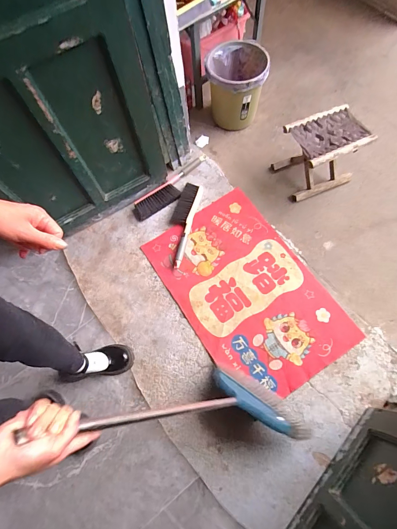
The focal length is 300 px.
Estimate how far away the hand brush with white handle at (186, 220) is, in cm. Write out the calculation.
Endpoints: (199, 186), (174, 269)
True size ≈ 36.3 cm
Size in the image = sqrt((199 - 174)^2 + (269 - 186)^2) = 87 px
Depth = focal length * true size / size in the image = 300 * 36.3 / 87 = 125.2 cm
